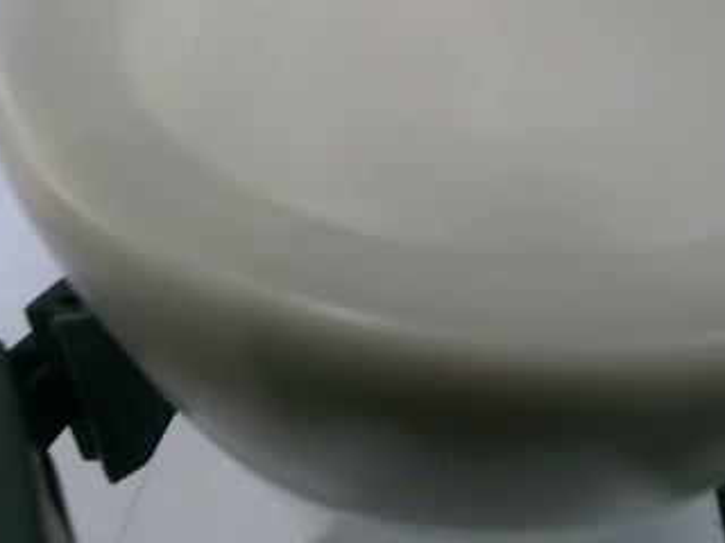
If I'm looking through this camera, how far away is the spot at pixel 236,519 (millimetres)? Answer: Roughly 164mm
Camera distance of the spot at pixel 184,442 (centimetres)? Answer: Roughly 17.8cm
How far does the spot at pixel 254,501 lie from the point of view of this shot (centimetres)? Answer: Roughly 16.8cm
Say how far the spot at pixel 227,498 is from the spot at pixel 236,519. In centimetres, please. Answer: Roughly 0.7cm
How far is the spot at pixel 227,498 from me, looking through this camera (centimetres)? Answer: Roughly 16.8cm
